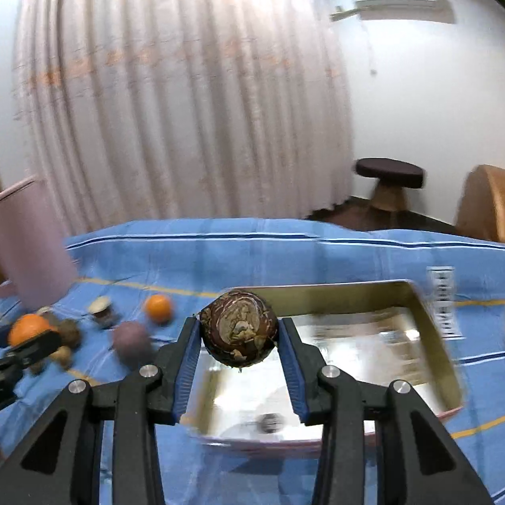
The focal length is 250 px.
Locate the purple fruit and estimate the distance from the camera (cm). (131, 343), 20.1 cm
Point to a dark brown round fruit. (239, 331)
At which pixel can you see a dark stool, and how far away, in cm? (390, 178), 146.0 cm
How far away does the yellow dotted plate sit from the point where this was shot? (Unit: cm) No yellow dotted plate in view
